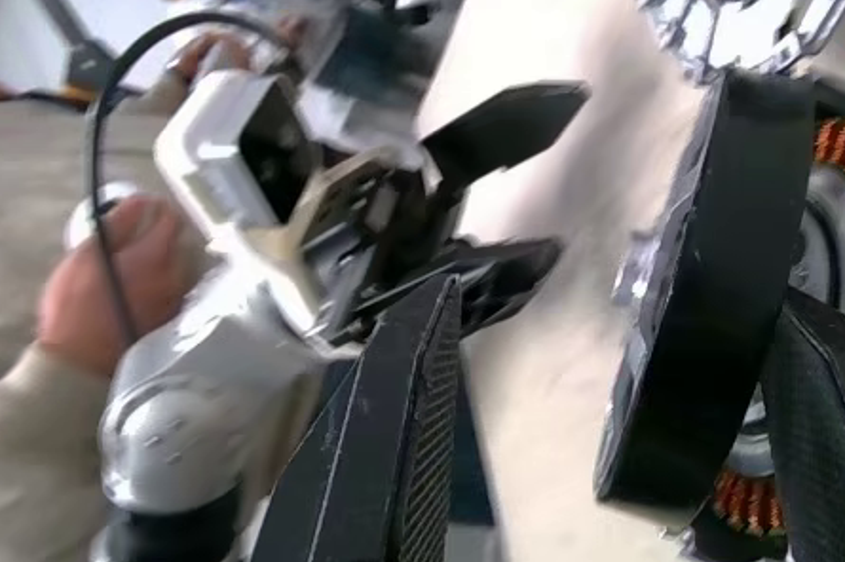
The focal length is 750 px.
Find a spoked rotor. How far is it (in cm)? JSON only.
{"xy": [711, 289], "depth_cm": 8.4}
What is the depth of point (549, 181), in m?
0.355
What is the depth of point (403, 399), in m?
0.074
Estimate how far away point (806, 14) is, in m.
0.144
